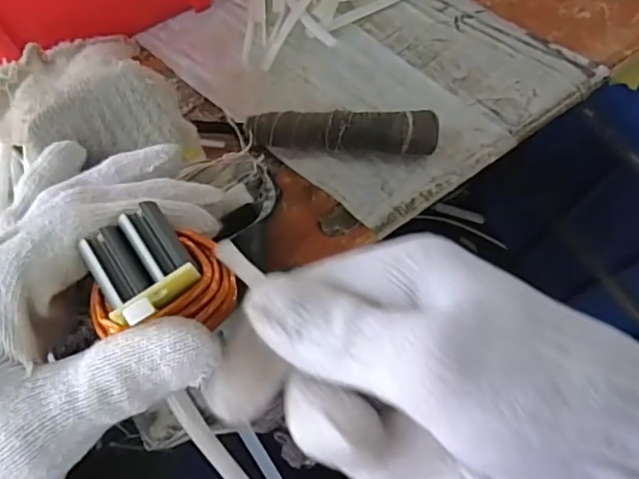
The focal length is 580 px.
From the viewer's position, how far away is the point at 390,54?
0.439 meters

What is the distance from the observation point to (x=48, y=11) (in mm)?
388

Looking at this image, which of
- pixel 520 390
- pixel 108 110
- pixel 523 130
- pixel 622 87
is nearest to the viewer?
pixel 520 390

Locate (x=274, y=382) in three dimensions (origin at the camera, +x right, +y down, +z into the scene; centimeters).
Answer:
(-1.6, 5.0, 20.3)

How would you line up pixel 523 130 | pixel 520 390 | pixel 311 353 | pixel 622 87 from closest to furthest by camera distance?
pixel 520 390
pixel 311 353
pixel 523 130
pixel 622 87

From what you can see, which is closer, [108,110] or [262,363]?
[262,363]

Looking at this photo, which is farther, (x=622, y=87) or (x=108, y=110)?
(x=622, y=87)

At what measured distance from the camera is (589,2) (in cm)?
45.7

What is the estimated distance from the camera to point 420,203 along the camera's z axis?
404 millimetres

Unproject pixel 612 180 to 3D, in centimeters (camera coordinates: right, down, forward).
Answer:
(44.1, -8.9, 87.3)

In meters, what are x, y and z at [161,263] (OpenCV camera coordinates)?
(-0.054, 0.008, 0.197)

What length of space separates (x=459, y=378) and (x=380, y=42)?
34.3 cm

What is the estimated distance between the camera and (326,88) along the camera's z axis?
1.423ft

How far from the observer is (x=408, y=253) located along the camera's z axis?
0.642 ft

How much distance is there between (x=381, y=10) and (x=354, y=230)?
184 millimetres

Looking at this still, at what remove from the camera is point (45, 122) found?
0.973 ft

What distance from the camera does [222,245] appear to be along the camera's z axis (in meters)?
0.211

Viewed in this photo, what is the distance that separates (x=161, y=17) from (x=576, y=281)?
0.883m

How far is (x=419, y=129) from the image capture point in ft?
1.272

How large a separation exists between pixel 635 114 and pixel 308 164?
482 mm

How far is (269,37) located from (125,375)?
1.043 ft

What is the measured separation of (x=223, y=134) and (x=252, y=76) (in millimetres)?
54

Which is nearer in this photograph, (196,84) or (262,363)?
(262,363)
